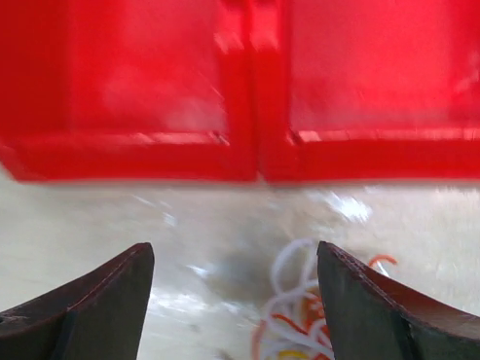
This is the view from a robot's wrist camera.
measured depth of the red plastic tray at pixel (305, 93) = 190 millimeters
the red plastic tray L/R of the gripper = right
